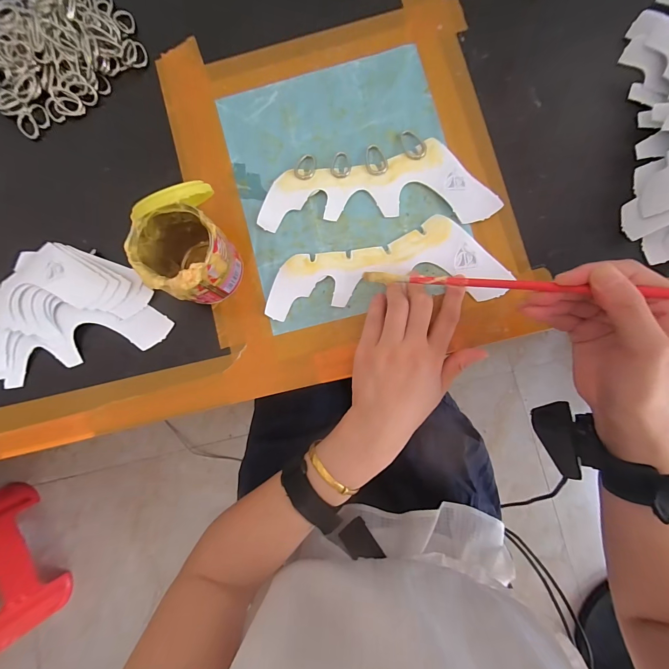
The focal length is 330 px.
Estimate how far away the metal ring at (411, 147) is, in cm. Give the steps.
Opposite edges: (412, 131), (412, 159)
Actual size ≈ 2.7 cm
Size in the image = 159 - 131 = 28 px
Depth = focal length · actual size / size in the image = 330 · 2.7 / 28 = 31.8 cm
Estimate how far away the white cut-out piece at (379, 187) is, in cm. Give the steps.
Opposite edges: (258, 212), (503, 202)
Actual size ≈ 23.2 cm
Size in the image = √((503 - 258)² + (212 - 202)²) = 245 px
Depth = focal length · actual size / size in the image = 330 · 23.2 / 245 = 31.2 cm
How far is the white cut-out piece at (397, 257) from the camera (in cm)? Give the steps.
Opposite edges: (264, 313), (507, 268)
Actual size ≈ 22.8 cm
Size in the image = √((507 - 264)² + (313 - 268)²) = 247 px
Depth = focal length · actual size / size in the image = 330 · 22.8 / 247 = 30.5 cm
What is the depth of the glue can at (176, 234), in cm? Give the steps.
Opposite edges: (169, 187), (215, 304)
Actual size ≈ 10.6 cm
Size in the image = √((215 - 169)² + (304 - 187)²) = 126 px
Depth = focal length · actual size / size in the image = 330 · 10.6 / 126 = 27.8 cm
